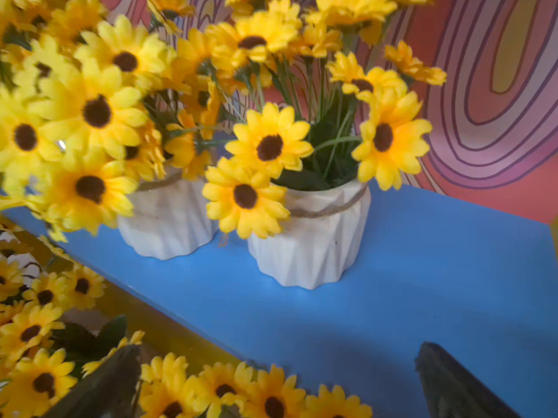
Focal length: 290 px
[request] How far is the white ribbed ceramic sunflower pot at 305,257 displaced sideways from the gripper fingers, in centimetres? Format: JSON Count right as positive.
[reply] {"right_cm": 1.4}
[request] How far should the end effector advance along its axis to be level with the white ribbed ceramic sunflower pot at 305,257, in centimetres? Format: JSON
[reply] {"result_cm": 9.2}
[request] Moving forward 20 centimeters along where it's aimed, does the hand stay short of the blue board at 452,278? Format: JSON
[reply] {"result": false}
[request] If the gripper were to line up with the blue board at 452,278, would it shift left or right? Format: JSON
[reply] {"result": "right"}
